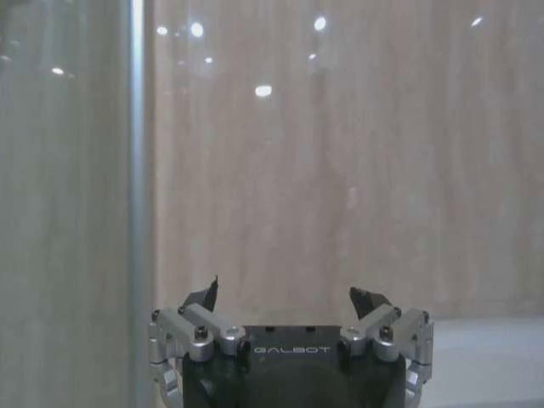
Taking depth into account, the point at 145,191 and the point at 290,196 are 0.28m apart.
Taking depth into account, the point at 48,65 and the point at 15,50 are 0.07m apart.
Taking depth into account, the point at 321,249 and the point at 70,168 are 0.52m apart.
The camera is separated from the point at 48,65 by 0.57m.
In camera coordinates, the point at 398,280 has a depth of 0.54m.
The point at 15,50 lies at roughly 0.57m from the camera.
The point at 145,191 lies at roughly 0.53m from the camera.
